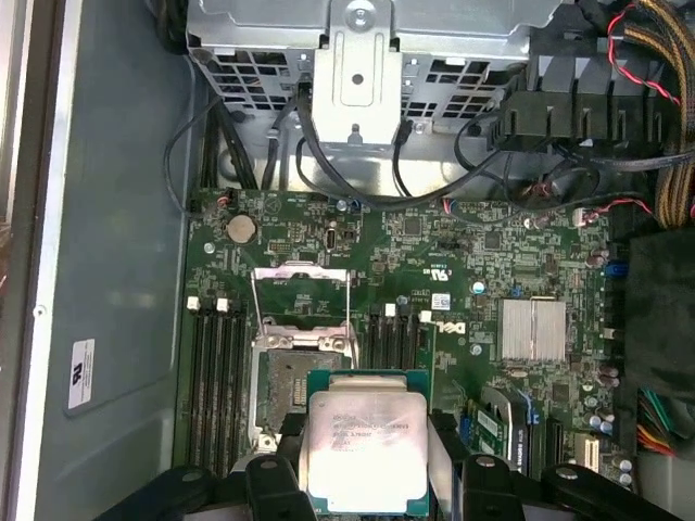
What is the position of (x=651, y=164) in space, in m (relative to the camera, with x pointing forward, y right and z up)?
(0.220, 0.158, 0.052)

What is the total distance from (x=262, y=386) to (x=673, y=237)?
0.27 m

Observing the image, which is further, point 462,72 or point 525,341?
point 525,341

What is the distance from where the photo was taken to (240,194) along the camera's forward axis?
1.032 ft

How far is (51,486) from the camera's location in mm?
182

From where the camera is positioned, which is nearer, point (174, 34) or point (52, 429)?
point (52, 429)

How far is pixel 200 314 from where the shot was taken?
30.0cm

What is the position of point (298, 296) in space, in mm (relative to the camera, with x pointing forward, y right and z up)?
(309, -33, -23)

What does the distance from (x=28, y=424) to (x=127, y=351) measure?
82 millimetres

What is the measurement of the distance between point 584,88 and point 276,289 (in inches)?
9.01

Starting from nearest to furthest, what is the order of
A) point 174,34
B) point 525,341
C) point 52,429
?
point 52,429 < point 174,34 < point 525,341

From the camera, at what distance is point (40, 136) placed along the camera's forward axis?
0.17 m

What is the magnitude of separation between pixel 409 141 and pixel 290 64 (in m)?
0.11

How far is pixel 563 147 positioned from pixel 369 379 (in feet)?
0.60

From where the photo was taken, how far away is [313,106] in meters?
0.23

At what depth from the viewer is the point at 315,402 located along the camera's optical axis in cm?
15.6

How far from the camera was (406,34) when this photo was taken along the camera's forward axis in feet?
0.78

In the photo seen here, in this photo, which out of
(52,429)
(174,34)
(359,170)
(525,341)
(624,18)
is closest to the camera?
(52,429)

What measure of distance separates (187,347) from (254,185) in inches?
5.08

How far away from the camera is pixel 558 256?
309 millimetres

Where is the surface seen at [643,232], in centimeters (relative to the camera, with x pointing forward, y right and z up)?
(27.8, 19.4, 2.1)

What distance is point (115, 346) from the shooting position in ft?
0.75

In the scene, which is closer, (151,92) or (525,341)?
(151,92)
